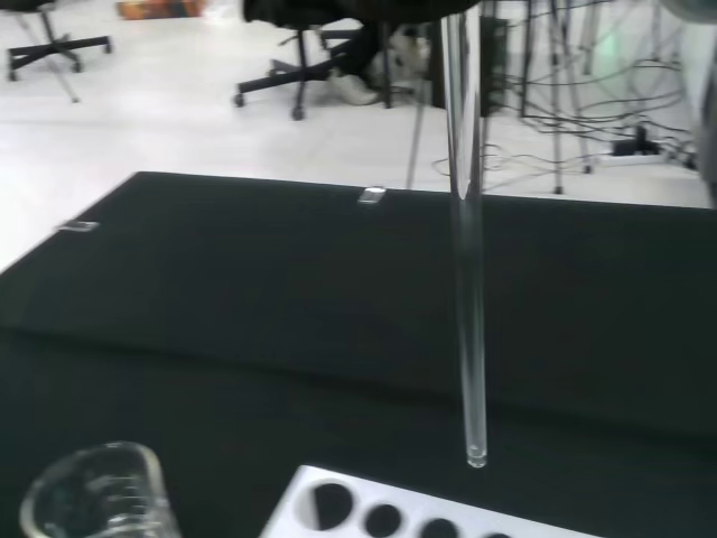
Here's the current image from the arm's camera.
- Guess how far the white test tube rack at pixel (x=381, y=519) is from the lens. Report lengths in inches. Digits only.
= 13.7
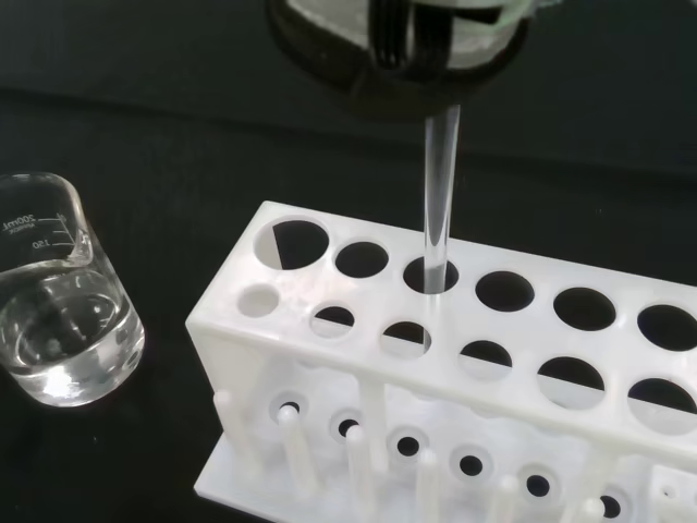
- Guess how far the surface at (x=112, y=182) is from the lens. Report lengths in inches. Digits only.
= 17.7
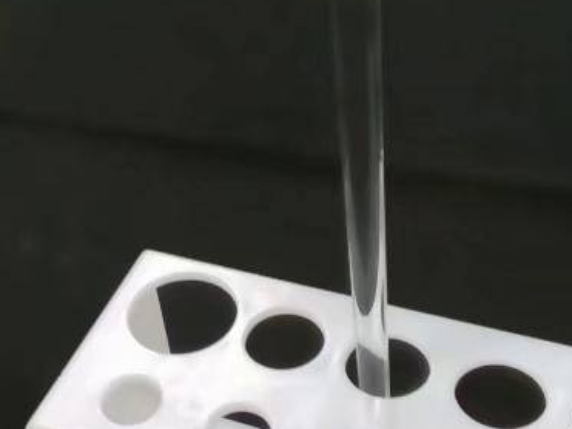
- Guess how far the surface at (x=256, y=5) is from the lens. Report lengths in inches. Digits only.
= 22.2
